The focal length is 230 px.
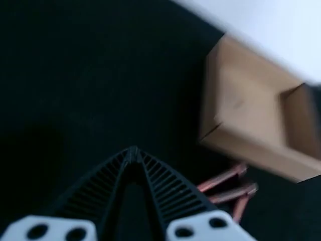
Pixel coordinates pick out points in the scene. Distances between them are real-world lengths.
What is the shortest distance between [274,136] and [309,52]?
220mm

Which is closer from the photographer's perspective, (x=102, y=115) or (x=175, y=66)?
(x=102, y=115)

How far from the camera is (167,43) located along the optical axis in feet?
1.090

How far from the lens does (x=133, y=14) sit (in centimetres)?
34.1

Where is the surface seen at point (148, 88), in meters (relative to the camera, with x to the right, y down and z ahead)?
(-0.014, -0.039, 0.267)

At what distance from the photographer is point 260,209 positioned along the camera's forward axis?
230 mm

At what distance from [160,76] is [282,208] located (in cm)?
20.3

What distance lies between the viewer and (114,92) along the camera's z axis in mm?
243

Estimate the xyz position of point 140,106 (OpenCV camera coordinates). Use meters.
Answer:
(-0.022, -0.016, 0.247)

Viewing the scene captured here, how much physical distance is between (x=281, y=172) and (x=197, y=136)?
112 mm

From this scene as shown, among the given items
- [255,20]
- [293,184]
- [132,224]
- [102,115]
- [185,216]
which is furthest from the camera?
[255,20]

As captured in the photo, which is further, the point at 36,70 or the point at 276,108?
the point at 276,108

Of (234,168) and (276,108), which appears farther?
(276,108)

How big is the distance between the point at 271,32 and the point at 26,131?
1.341 feet

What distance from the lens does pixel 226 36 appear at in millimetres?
310

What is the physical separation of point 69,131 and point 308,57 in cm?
43.5

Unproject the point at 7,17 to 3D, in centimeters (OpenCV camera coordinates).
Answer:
(-16.8, -11.3, 24.7)

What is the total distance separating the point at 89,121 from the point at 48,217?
0.144 m

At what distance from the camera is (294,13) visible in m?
0.369

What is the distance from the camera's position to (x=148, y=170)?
0.109 m

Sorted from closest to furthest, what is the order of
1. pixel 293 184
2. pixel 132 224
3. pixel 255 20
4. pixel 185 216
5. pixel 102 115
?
pixel 185 216 < pixel 132 224 < pixel 102 115 < pixel 293 184 < pixel 255 20

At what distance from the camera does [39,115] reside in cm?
19.8

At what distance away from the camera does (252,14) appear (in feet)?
1.271
